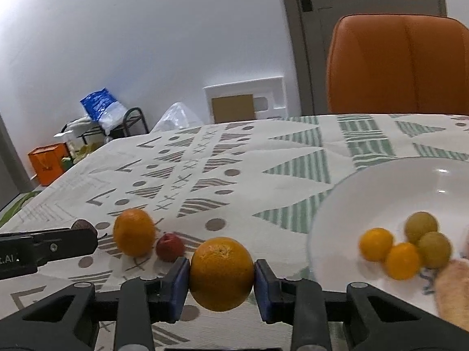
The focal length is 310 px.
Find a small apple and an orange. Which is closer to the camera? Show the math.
Small apple: at (170, 247), depth ≈ 25.0 cm
Orange: at (220, 265), depth ≈ 12.3 cm
Depths: 12.3 < 25.0
Closer to the camera: orange
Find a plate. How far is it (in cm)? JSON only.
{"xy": [460, 192], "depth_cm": 20.4}
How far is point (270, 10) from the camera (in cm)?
139.1
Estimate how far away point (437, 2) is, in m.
1.055
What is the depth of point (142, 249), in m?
0.261
